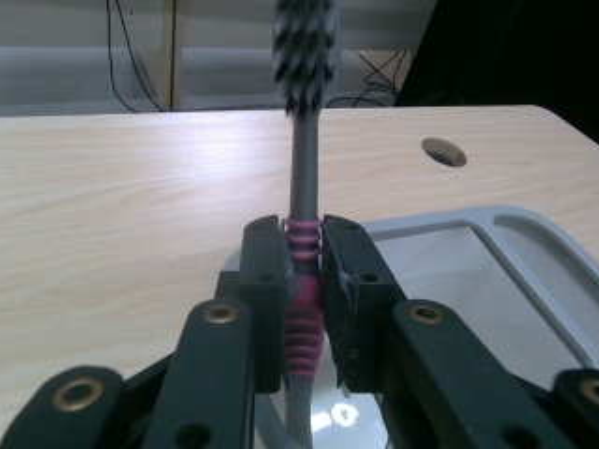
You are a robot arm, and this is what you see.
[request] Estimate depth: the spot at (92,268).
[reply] Roughly 237mm from the viewpoint.
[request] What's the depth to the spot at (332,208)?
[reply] About 334mm from the camera.
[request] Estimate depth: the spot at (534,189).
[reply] Somewhere near 429mm.
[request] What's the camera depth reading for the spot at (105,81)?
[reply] That's 1365mm.
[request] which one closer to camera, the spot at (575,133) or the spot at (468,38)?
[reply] The spot at (575,133) is nearer.
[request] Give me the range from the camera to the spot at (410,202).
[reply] Estimated at 365mm.
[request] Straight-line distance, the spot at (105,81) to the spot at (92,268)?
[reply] ~1364mm
